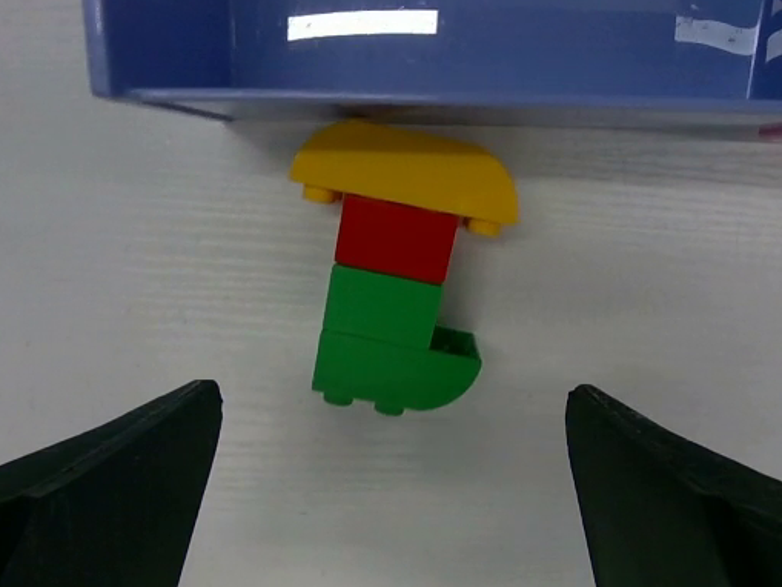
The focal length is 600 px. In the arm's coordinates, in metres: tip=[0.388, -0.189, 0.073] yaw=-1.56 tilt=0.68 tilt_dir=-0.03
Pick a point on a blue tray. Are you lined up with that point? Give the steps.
Blue tray: at (497, 34)
Where the gripper would land, going straight down: (389, 370)
Error right in the image ≈ 0.032 m
Error up in the image ≈ 0.096 m
Image right, in the arm's axes = (cos(yaw), sin(yaw)) = (cos(-1.56), sin(-1.56)) = (0.011, -1.000)
Image up, in the arm's axes = (-sin(yaw), cos(yaw)) = (1.000, 0.011)
Move = error right × image right + error up × image up = 0.032 × (0.011, -1.000) + 0.096 × (1.000, 0.011) = (0.096, -0.031) m
New position = tip + move = (0.388, -0.189) + (0.096, -0.031) = (0.484, -0.220) m
Length of the move = √(0.096² + (-0.031)²) = 0.101 m
Lined up (within 0.02 m)? 0.101 ≥ 0.02, so no
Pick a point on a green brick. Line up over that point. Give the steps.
Green brick: at (377, 306)
Where the gripper would land, going straight down: (389, 370)
Error right in the image ≈ -0.003 m
Error up in the image ≈ 0.019 m
Image right, in the arm's axes = (cos(yaw), sin(yaw)) = (cos(-1.56), sin(-1.56)) = (0.011, -1.000)
Image up, in the arm's axes = (-sin(yaw), cos(yaw)) = (1.000, 0.011)
Move = error right × image right + error up × image up = -0.003 × (0.011, -1.000) + 0.019 × (1.000, 0.011) = (0.019, 0.003) m
New position = tip + move = (0.388, -0.189) + (0.019, 0.003) = (0.407, -0.186) m
Length of the move = √(0.019² + 0.003²) = 0.019 m
Lined up before moving (within 0.02 m)? 0.019 < 0.02, so yes
